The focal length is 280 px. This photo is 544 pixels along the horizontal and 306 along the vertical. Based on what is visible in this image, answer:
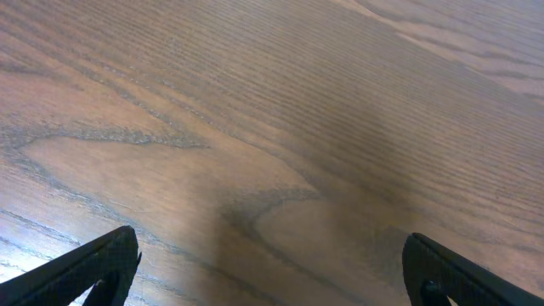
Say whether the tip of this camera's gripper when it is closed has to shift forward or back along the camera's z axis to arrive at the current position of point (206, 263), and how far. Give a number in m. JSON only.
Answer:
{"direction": "forward", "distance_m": 0.062}

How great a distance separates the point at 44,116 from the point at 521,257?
341mm

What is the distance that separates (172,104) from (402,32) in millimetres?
226

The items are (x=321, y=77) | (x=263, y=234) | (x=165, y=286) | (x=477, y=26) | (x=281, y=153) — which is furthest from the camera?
(x=477, y=26)

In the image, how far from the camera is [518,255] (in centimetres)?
20.5

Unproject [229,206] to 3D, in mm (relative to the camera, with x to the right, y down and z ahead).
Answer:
(-24, 34, 170)

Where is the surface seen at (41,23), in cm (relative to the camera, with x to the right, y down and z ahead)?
(-15.3, -8.6, 18.3)

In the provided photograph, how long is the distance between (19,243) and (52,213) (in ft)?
0.062

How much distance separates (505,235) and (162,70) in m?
0.282

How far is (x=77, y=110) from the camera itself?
0.169 meters

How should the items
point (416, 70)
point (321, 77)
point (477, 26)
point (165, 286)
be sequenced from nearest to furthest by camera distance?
point (165, 286)
point (321, 77)
point (416, 70)
point (477, 26)

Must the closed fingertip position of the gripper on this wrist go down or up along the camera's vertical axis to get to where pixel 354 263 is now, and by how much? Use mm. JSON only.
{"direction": "down", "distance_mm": 37}

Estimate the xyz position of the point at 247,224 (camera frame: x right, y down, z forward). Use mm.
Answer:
(-13, 45, 169)

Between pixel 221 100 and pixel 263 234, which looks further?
pixel 221 100

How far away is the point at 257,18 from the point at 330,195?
6.12 inches

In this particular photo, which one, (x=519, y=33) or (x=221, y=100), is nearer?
(x=221, y=100)

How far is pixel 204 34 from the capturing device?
0.691 feet

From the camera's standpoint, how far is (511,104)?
26.4 cm

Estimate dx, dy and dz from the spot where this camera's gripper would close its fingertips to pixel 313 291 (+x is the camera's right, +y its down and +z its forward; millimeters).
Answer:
(26, 49, 70)

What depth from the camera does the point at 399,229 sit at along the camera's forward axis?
191 millimetres

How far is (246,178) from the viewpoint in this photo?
0.179 m

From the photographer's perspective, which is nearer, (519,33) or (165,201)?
(165,201)

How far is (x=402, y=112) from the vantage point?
0.229m

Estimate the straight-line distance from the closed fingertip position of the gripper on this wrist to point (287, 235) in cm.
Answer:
8.0

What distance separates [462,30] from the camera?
0.290 metres

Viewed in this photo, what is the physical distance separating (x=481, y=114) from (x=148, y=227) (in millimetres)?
290

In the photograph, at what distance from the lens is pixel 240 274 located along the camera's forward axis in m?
0.159
